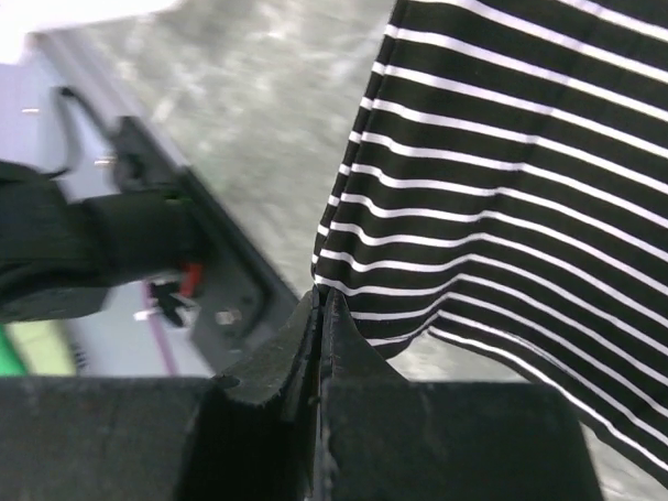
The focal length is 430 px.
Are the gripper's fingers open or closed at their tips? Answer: Closed at the tips
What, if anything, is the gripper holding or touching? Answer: The gripper is pinching the corner of a black and white striped cloth.
camera to the cloth at (507, 161) distance pls
Use inches. Don't use digits. Answer: six inches
the depth at pixel (219, 18) (inches)? Don't use digits. Answer: ten inches
How much distance separates the camera from pixel (408, 377) (inches)? Don't use digits. Answer: nine inches
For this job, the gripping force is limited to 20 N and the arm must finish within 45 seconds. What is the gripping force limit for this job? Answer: 20 N
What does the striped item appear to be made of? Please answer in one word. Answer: Fabric
